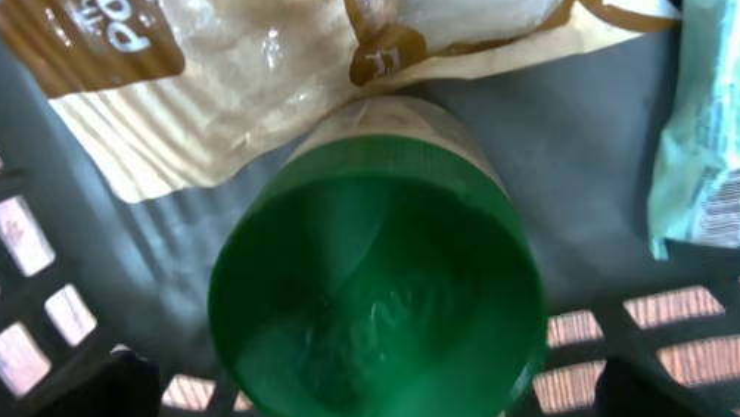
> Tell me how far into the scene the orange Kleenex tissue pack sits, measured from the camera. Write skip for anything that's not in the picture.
skip
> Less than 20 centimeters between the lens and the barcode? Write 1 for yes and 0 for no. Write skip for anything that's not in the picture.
1
